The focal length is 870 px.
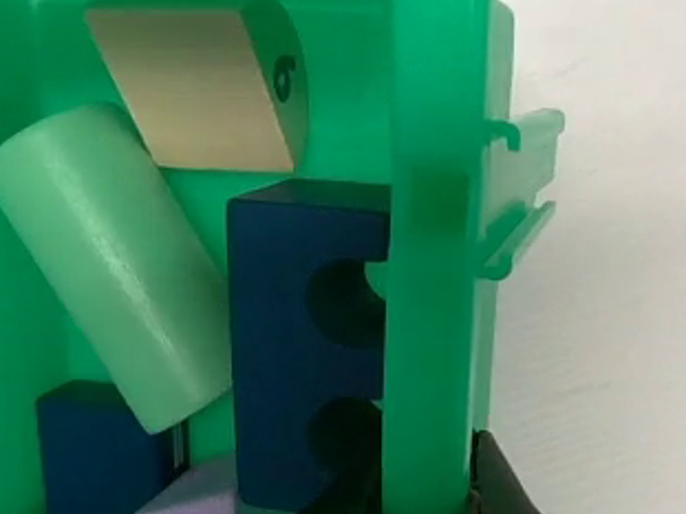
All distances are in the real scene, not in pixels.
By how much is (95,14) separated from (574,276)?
134mm

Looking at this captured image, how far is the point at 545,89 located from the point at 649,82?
0.096 feet

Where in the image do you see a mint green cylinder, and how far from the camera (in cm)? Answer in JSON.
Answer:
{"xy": [109, 254], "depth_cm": 16.4}

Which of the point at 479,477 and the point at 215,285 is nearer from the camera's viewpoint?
the point at 479,477

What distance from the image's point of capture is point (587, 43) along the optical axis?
0.740 ft

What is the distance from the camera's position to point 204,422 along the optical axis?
19.6cm

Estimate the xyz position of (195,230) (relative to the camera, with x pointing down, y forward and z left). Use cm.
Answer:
(-0.5, 17.9, 2.9)

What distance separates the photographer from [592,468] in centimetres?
23.4

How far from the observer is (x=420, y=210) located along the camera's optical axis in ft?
0.327

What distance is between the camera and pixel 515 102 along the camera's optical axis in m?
0.225

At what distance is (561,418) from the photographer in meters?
0.232

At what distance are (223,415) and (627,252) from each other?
11.6 cm

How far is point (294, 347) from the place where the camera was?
15.5cm

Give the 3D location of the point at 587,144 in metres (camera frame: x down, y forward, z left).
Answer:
(-0.030, 0.227, -0.065)

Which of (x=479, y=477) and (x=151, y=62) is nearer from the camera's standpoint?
(x=479, y=477)

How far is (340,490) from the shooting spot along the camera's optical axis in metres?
0.111

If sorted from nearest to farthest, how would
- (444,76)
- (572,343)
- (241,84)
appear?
(444,76) → (241,84) → (572,343)

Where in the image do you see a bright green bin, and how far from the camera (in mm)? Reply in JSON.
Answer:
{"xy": [424, 148], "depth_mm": 98}

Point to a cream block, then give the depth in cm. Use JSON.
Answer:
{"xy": [193, 87], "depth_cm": 16.4}

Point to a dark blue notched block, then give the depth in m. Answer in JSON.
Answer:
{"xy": [292, 336], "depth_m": 0.155}

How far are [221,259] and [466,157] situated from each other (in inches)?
3.88
